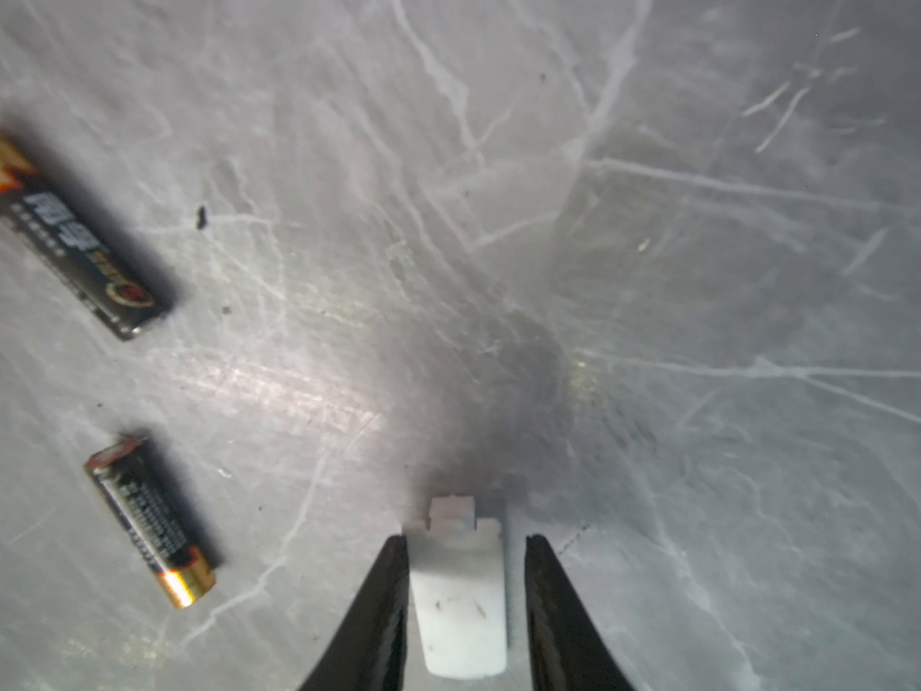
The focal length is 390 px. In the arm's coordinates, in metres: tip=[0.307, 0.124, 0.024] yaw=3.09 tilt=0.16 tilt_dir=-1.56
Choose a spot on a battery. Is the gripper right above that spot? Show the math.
Battery: at (92, 269)
Going straight down, the gripper lands at: (468, 546)
Error right in the picture ≈ -0.073 m
Error up in the picture ≈ 0.065 m
Picture right, in the arm's axes = (cos(yaw), sin(yaw)) = (cos(3.09), sin(3.09)) = (-0.999, 0.052)
Picture up, in the arm's axes = (-sin(yaw), cos(yaw)) = (-0.052, -0.999)
Move = error right × picture right + error up × picture up = -0.073 × (-0.999, 0.052) + 0.065 × (-0.052, -0.999) = (0.070, -0.069) m
Goal = tip + move = (0.307, 0.124) + (0.070, -0.069) = (0.377, 0.055) m
Distance to move = √(0.070² + (-0.069)²) = 0.098 m
Lined up (within 0.02 m)? 0.098 ≥ 0.02, so no
